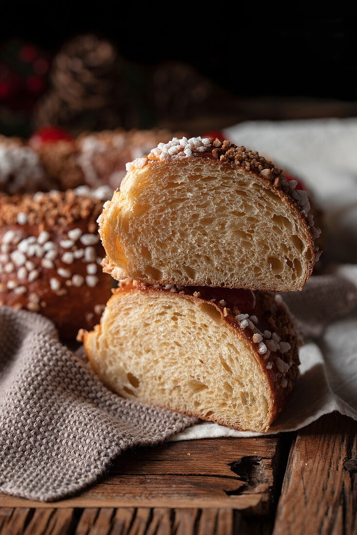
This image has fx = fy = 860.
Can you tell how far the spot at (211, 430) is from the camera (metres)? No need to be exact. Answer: 0.25m.
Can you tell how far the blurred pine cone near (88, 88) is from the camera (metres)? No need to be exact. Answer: 0.60m.
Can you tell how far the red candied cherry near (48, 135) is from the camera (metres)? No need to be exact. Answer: 0.45m.
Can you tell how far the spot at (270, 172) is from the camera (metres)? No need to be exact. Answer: 0.23m.
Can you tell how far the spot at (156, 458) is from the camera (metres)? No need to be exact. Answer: 0.24m.
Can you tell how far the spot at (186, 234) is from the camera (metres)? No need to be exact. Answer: 0.24m.
